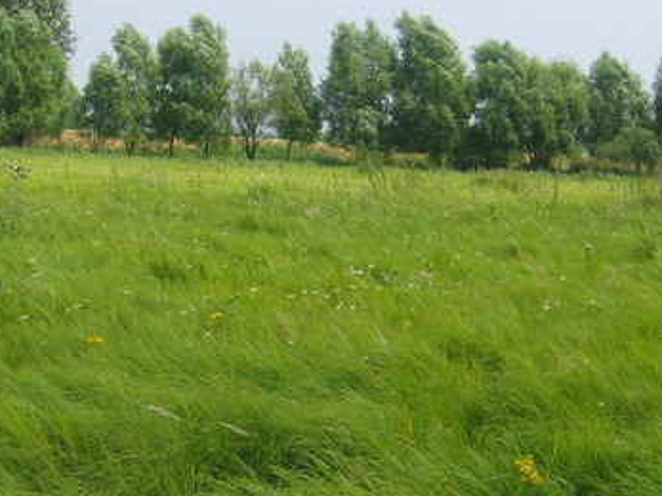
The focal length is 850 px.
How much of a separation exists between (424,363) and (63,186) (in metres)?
11.7

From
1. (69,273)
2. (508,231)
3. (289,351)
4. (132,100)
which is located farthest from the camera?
(132,100)

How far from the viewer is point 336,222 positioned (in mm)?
9940

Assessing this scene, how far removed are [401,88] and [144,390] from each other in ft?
202

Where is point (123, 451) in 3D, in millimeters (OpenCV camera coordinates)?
(-850, 825, 3440)

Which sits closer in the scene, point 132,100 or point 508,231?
point 508,231

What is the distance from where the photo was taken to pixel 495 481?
10.5ft

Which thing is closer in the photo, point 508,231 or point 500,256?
point 500,256

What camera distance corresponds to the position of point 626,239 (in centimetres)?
945

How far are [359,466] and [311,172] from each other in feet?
75.9

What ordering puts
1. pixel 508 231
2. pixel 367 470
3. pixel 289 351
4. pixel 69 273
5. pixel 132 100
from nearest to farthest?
pixel 367 470, pixel 289 351, pixel 69 273, pixel 508 231, pixel 132 100

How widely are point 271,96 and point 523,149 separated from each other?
19089 mm

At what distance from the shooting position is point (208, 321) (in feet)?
17.2

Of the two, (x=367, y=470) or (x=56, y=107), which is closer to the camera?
(x=367, y=470)

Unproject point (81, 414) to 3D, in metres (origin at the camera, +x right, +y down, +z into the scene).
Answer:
(-1.07, 0.71, 3.60)

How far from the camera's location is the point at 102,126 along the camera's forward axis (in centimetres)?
6102

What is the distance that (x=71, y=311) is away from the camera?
210 inches

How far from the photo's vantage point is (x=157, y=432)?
3544 millimetres

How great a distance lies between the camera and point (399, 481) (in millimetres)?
3105

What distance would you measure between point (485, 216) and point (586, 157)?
57.4 m

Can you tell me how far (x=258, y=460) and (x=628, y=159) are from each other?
61.5 metres

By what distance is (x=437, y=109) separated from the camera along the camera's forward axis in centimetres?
6129

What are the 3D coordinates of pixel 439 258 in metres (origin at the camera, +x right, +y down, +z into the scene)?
(0.98, 0.09, 7.92)
